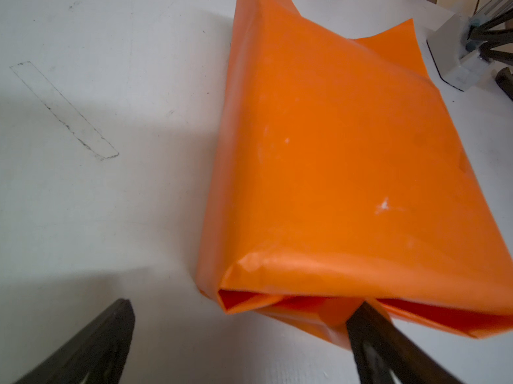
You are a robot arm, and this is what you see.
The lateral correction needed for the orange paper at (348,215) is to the right.
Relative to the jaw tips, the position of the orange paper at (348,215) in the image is higher.
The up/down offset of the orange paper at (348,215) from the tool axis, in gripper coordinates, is 1.4 in up.
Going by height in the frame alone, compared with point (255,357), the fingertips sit higher.
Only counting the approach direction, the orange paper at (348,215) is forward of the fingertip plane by 0.6 in.
